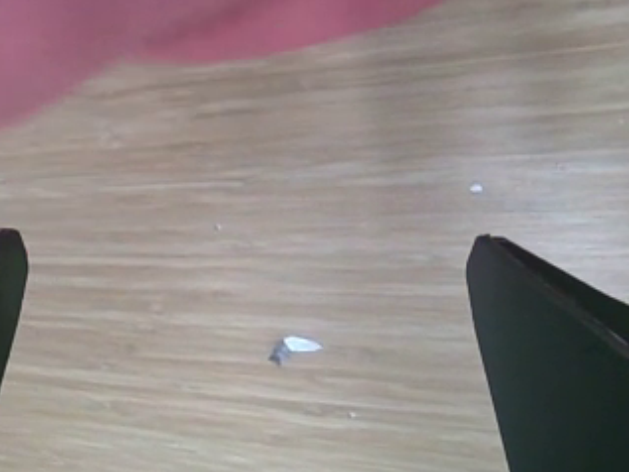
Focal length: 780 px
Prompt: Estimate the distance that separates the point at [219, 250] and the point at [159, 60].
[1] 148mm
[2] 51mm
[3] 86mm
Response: [3] 86mm

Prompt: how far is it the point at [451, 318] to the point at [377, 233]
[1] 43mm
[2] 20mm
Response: [1] 43mm

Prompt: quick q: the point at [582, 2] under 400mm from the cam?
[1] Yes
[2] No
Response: [1] Yes

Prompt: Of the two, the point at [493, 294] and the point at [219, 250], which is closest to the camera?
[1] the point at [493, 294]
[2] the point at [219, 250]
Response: [1] the point at [493, 294]

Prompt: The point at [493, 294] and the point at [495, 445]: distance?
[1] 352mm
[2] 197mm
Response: [2] 197mm

